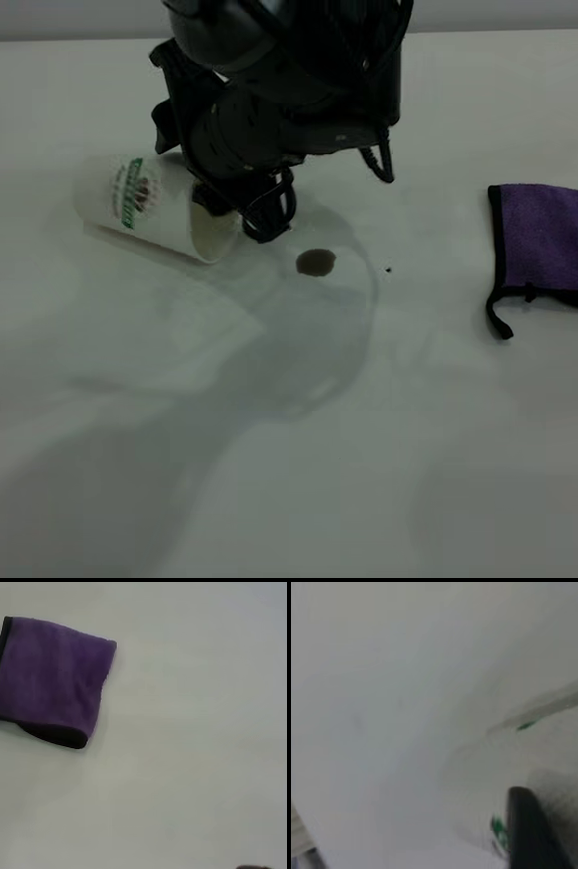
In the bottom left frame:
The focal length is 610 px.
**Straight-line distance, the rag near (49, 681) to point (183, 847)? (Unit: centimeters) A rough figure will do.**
19 centimeters

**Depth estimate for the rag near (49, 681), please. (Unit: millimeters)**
564 millimeters

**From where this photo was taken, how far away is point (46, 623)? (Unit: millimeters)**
599 millimeters

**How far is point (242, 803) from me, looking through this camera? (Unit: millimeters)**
532 millimeters

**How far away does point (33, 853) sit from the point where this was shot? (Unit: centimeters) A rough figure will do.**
48 centimeters

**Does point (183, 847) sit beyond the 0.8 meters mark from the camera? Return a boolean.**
False

